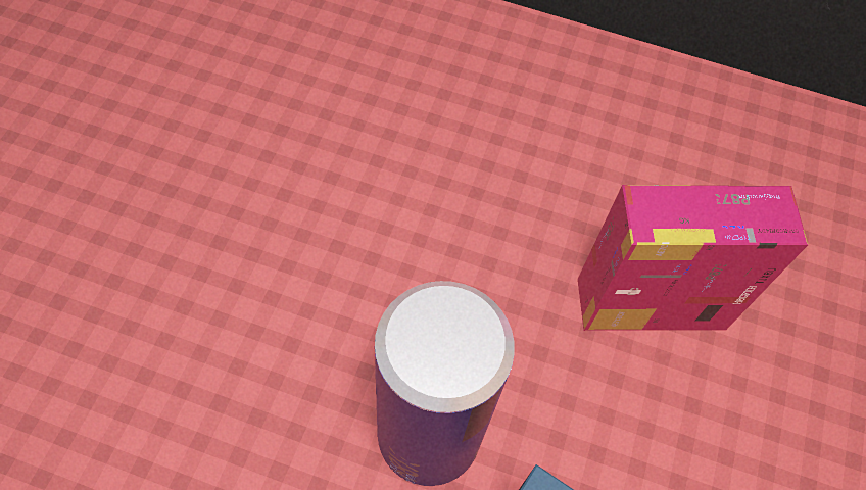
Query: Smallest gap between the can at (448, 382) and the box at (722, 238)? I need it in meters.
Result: 0.079 m.
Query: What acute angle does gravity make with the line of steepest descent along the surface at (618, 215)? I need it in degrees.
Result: 0°.
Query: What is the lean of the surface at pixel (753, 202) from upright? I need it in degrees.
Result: 90°.
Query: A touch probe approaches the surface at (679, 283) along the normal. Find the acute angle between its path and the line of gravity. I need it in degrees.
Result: 90°.
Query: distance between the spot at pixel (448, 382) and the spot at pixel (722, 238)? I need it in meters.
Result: 0.154 m.
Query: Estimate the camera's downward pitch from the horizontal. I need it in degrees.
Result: 61°.
